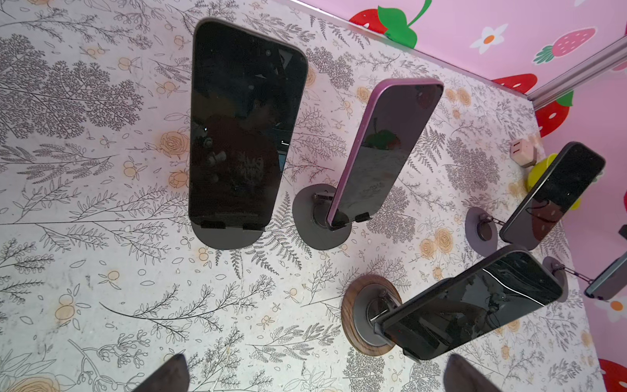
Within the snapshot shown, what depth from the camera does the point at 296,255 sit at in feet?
1.036

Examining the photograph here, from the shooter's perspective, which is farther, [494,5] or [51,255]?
[494,5]

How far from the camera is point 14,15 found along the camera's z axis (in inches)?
11.07

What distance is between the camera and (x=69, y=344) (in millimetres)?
218

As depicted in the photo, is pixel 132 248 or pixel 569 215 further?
pixel 569 215

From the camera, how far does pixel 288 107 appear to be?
0.195 m

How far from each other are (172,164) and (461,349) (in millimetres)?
456

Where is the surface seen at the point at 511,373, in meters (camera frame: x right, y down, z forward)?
(0.320, 0.269, 0.392)

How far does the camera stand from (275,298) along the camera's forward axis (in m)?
0.292

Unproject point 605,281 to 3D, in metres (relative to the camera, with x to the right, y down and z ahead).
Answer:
(0.505, 0.137, 0.429)

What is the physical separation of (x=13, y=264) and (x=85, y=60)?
20.0 centimetres

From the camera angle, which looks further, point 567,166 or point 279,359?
point 567,166

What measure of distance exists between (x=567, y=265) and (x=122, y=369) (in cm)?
77.7

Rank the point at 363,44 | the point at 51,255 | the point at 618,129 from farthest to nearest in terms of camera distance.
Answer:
the point at 618,129
the point at 363,44
the point at 51,255

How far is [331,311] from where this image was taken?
31.1cm

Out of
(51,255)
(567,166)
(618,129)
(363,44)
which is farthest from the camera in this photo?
(618,129)

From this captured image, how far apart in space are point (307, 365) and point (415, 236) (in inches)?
9.21

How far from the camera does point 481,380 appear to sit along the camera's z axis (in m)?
0.072

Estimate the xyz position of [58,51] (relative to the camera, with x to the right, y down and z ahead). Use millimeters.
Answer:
(-261, -137, 286)

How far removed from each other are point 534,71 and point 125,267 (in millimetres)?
868

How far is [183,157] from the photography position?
0.301 m

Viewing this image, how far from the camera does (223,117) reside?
18.7 centimetres

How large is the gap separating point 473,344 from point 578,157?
28.4cm
